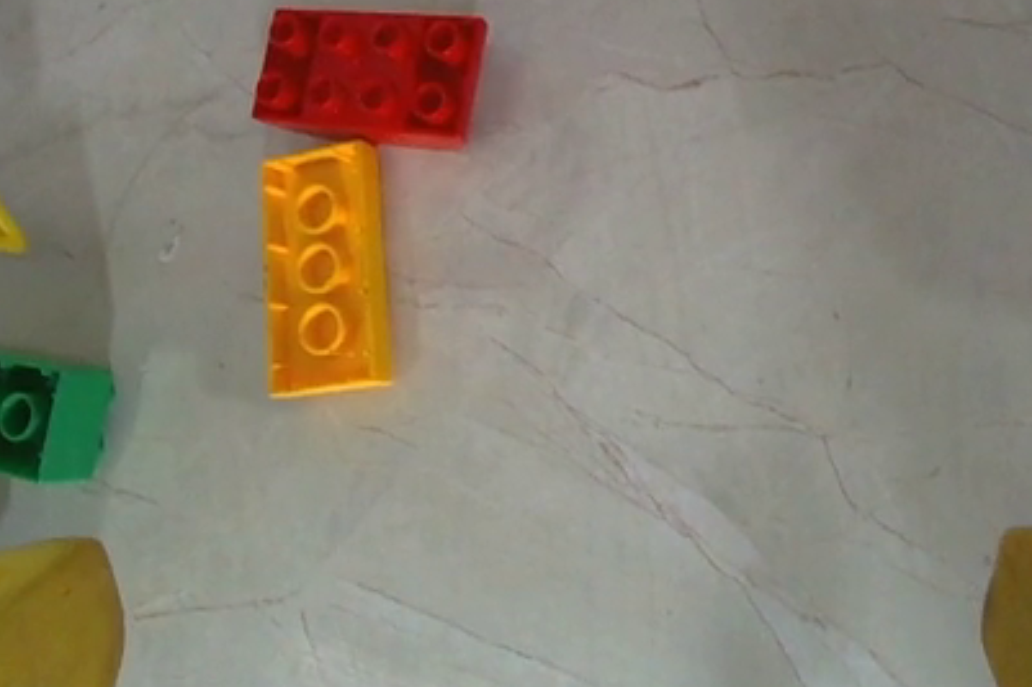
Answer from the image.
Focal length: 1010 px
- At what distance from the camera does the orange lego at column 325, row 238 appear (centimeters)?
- 27.0 centimeters
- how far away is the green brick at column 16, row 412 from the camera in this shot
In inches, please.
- 11.2 inches
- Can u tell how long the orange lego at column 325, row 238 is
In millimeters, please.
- 64 millimeters
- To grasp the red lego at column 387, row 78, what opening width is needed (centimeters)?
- 3.3 centimeters
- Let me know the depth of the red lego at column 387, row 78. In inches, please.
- 10.2 inches
